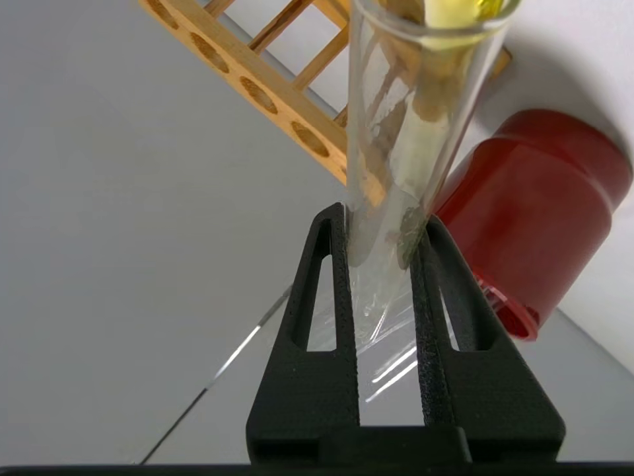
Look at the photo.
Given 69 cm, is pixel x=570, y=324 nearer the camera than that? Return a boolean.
true
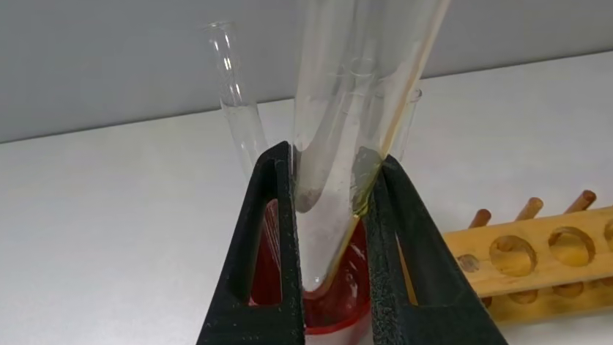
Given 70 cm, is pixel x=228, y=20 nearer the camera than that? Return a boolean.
true
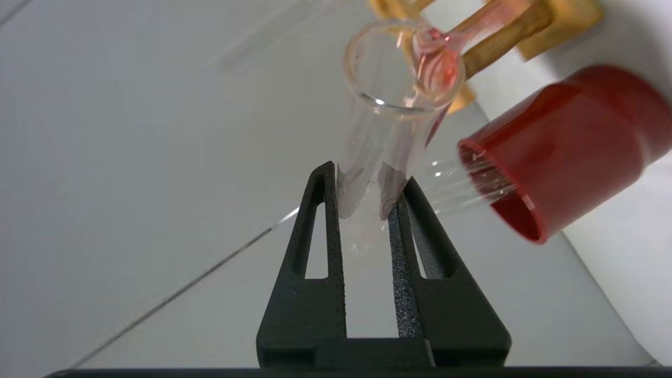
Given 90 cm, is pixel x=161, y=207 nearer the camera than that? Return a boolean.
true
